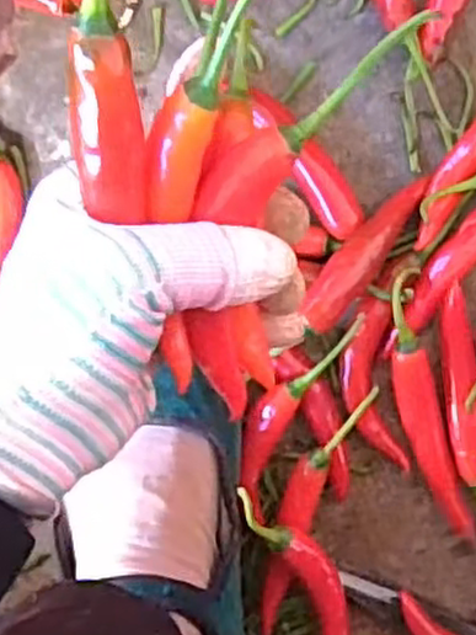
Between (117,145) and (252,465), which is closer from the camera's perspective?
(117,145)

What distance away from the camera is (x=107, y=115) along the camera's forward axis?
0.252 m

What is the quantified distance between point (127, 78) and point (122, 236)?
45 mm

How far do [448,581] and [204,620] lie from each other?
0.435 feet

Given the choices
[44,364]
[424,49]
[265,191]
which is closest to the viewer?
[44,364]

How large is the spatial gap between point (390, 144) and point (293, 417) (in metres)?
0.141

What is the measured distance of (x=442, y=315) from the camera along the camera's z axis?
15.78 inches

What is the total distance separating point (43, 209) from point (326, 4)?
0.662 ft

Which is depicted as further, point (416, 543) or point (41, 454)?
point (416, 543)

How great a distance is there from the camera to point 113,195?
0.872 feet

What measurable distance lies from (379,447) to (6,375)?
22.4 cm

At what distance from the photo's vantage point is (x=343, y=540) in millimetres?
445

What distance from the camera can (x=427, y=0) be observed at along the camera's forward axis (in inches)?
15.53

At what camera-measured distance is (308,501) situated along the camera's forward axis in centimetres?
41.8

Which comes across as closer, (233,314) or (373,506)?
(233,314)

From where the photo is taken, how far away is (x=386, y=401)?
0.424 meters

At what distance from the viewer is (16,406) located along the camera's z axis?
0.247 meters

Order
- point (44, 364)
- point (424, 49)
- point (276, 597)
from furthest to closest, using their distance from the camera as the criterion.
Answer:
point (276, 597)
point (424, 49)
point (44, 364)

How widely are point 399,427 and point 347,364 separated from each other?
4.1 centimetres

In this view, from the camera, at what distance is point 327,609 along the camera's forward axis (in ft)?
1.388

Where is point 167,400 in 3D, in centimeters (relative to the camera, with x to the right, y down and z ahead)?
(-3.1, 3.7, 39.7)

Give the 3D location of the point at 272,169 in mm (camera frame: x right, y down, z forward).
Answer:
(11, -47, 274)

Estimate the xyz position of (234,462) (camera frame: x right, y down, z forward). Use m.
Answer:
(-0.001, 0.067, 0.409)
